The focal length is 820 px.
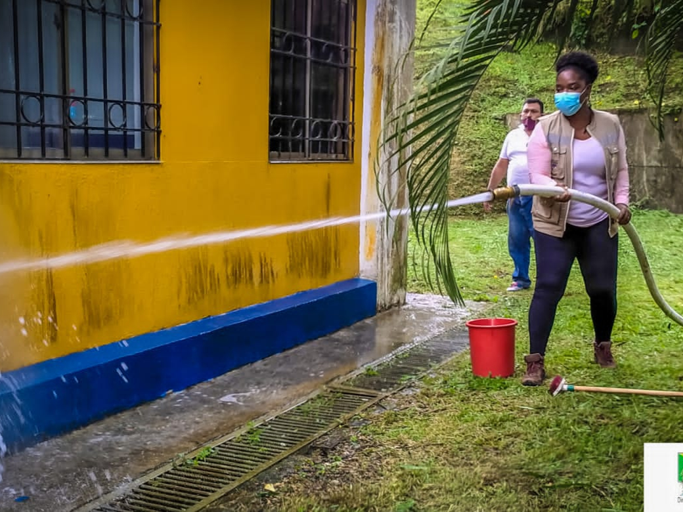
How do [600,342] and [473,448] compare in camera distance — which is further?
[600,342]

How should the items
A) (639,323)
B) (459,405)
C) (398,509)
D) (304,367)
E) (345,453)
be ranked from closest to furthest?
(398,509)
(345,453)
(459,405)
(304,367)
(639,323)

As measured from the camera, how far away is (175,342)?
4410 mm

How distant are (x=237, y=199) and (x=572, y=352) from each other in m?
2.35

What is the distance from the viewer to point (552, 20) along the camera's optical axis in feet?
12.3

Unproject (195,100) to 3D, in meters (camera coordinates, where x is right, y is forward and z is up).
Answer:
(-0.83, 4.68, 0.89)

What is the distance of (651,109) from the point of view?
12338mm

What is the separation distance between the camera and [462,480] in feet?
10.9

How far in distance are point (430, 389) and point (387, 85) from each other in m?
2.76

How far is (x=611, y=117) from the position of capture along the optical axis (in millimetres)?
4532

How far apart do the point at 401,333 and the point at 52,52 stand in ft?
10.6

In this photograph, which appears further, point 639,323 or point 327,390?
point 639,323

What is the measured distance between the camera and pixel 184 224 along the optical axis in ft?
15.4

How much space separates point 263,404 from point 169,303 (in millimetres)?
801

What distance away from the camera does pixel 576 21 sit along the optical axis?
12.2m

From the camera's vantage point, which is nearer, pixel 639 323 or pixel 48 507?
pixel 48 507

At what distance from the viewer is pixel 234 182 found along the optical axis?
5132 millimetres

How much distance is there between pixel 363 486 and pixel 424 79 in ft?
5.20

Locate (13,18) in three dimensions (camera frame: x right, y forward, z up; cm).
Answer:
(-150, 373, 109)

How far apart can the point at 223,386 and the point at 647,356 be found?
267cm

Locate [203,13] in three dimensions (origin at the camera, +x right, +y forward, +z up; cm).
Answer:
(-78, 465, 138)

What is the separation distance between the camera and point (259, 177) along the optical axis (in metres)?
5.39

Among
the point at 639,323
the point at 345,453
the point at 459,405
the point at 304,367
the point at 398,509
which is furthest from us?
the point at 639,323
